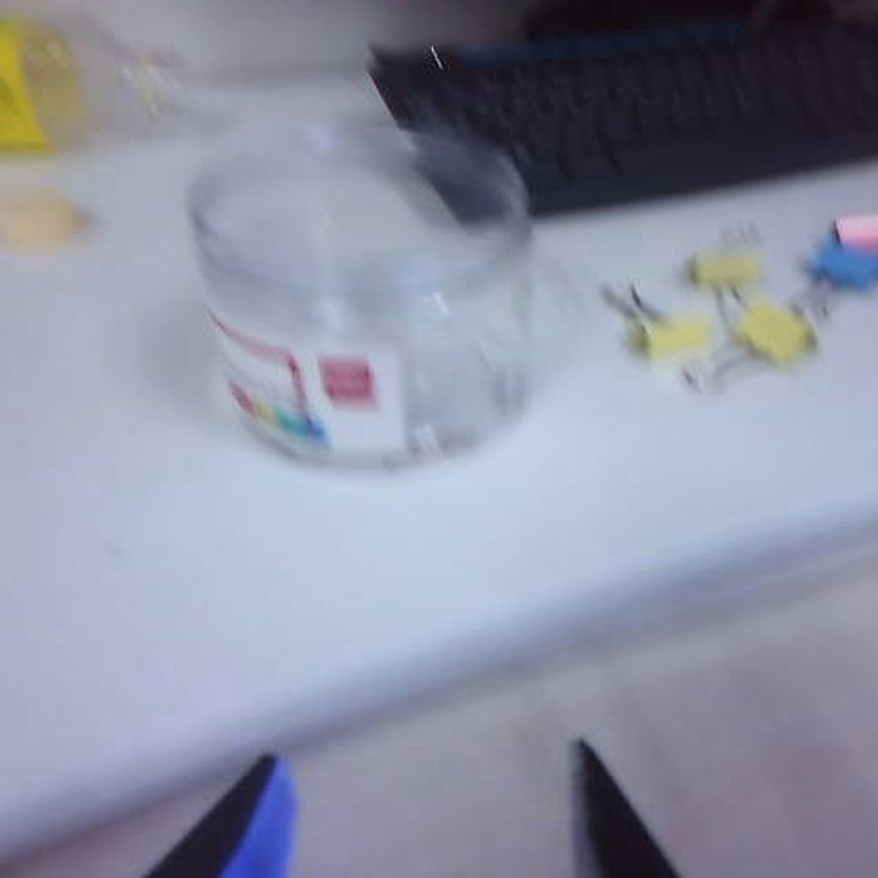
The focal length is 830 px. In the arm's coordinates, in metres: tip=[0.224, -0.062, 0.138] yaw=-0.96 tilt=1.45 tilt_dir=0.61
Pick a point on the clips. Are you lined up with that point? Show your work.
Clips: at (770, 331)
Where the gripper would land, going straight down: below the picture
Offset right in the picture ≈ 0.099 m
Offset up in the picture ≈ 0.211 m
Picture right, in the arm's axes = (cos(yaw), sin(yaw)) = (cos(-0.96), sin(-0.96)) = (0.574, -0.819)
Picture up, in the arm's axes = (-sin(yaw), cos(yaw)) = (0.819, 0.574)
Move = offset right · picture right + offset up · picture up = 0.099 · (0.574, -0.819) + 0.211 · (0.819, 0.574) = (0.230, 0.040) m
Goal = tip + move = (0.224, -0.062) + (0.230, 0.040) = (0.454, -0.022) m
Distance to move = √(0.230² + 0.040²) = 0.233 m
Lined up (within 0.02 m)? 0.233 ≥ 0.02, so no
